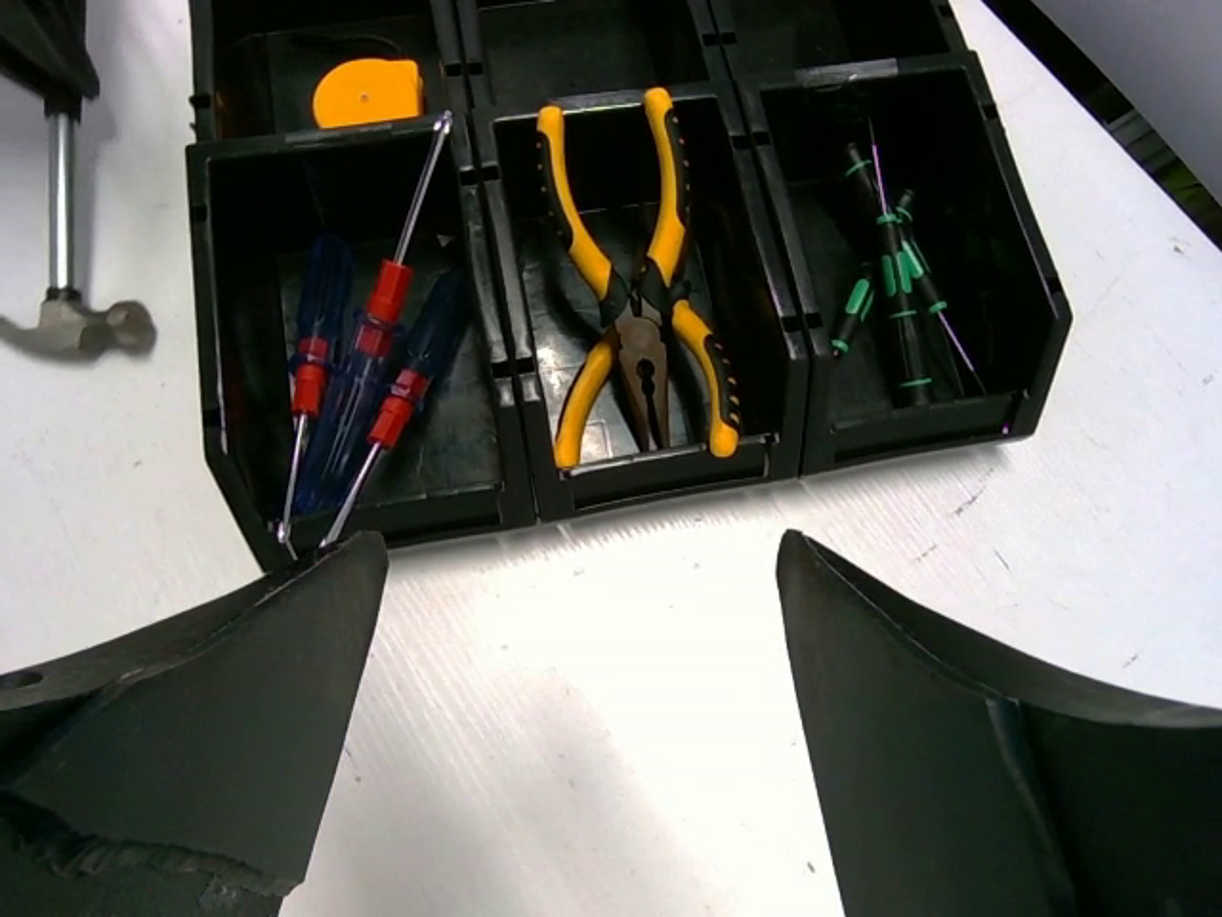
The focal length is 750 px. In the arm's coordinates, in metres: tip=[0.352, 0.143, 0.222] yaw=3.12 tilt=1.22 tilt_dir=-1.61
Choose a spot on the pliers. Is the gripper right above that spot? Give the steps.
Pliers: at (638, 310)
Where the gripper would land: (565, 649)
Gap right in the picture ≈ 0.028 m
Gap up in the picture ≈ 0.147 m
Picture right, in the arm's axes = (cos(yaw), sin(yaw)) = (cos(3.12), sin(3.12)) = (-1.000, 0.022)
Picture up, in the arm's axes = (-sin(yaw), cos(yaw)) = (-0.022, -1.000)
Move = gap right × picture right + gap up × picture up = 0.028 × (-1.000, 0.022) + 0.147 × (-0.022, -1.000) = (-0.031, -0.146) m
New position = tip + move = (0.352, 0.143) + (-0.031, -0.146) = (0.321, -0.003) m
Distance to move = √((-0.031)² + (-0.146)²) = 0.149 m
Lined up (within 0.02 m)? 0.149 ≥ 0.02, so no
